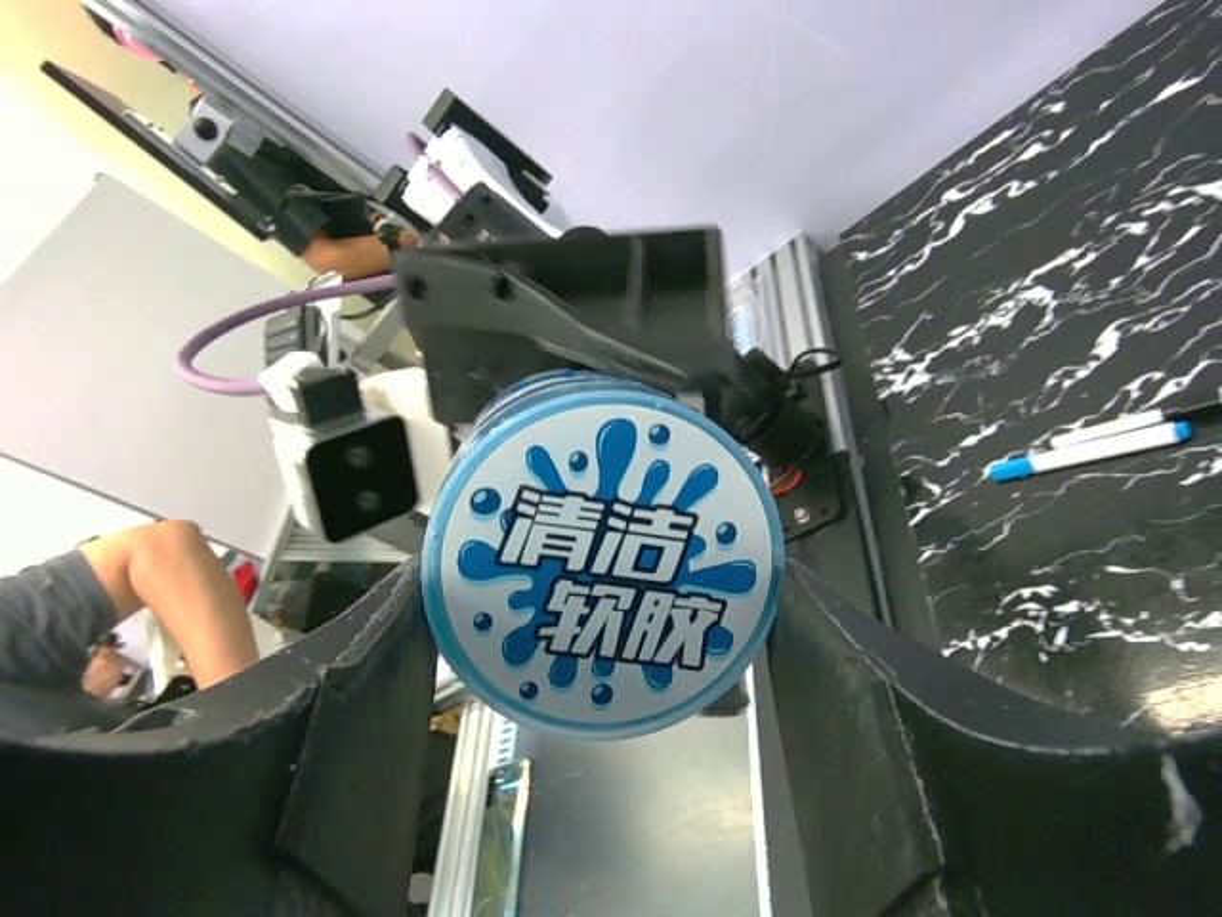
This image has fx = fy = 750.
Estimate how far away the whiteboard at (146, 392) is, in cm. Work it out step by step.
Physical size ≈ 82.6 cm
Edges: (104, 493), (211, 239)
Size in pixels = √((211 − 104)² + (493 − 239)²) = 276 px
Depth = focal length × physical size / size in pixels = 750 × 82.6 / 276 = 224.5 cm
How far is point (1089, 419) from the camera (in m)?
0.52
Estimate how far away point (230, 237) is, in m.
2.35
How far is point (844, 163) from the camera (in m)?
0.82
